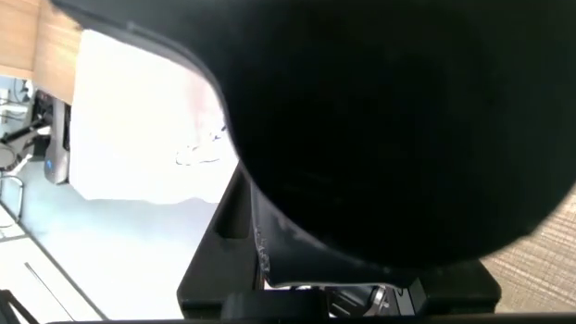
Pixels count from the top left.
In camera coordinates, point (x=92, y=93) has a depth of 26.8 cm.
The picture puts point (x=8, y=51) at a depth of 61.4 cm.
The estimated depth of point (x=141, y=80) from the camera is 29.6 cm.
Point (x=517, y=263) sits 20.7 cm from the camera.
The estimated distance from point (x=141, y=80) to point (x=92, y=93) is 4.6 cm.
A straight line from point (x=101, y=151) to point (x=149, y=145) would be 4.7 cm long.
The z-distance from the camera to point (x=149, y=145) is 32.3 cm.
